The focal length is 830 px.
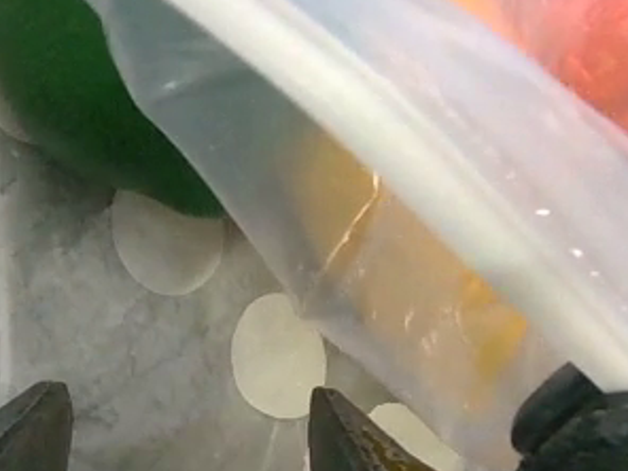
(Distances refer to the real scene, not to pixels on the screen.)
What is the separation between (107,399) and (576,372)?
0.339 feet

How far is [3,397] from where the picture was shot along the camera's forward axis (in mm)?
141

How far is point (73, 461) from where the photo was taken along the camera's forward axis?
0.149 meters

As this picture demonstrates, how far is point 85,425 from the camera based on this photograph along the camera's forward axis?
0.152 m

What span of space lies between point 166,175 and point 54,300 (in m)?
0.034

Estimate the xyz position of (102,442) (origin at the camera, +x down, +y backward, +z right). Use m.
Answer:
(0.040, -0.154, -0.041)

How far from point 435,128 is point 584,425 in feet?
0.094

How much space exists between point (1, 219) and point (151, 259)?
0.034m

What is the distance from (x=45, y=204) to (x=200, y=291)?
1.57 inches

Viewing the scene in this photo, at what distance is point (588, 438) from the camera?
73 millimetres

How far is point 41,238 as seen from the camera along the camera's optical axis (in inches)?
5.98

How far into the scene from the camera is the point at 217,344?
17.9 cm

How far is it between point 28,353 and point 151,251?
0.035 meters

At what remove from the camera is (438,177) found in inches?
2.88

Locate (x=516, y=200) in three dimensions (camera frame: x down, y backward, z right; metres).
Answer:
(-0.003, -0.073, 0.017)

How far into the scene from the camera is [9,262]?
146 mm

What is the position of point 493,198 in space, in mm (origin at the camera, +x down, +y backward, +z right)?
(-3, -73, 15)

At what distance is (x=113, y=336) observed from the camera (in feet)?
0.524
